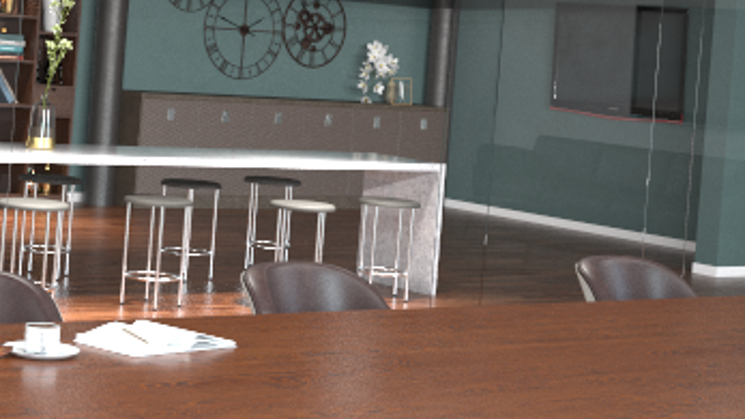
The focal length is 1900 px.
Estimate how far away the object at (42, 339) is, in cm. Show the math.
Edges: (0, 346), (78, 353)
Physical span ≈ 14.8 cm
Span in pixels = sqrt((78 - 0)^2 + (353 - 346)^2) = 78 px
Distance from the camera = focal length * physical span / span in pixels = 1900 * 14.8 / 78 = 360.5 cm
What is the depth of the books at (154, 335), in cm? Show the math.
Edges: (73, 339), (232, 340)
Physical span ≈ 31.8 cm
Span in pixels = sqrt((232 - 73)^2 + (340 - 339)^2) = 159 px
Distance from the camera = focal length * physical span / span in pixels = 1900 * 31.8 / 159 = 380.0 cm
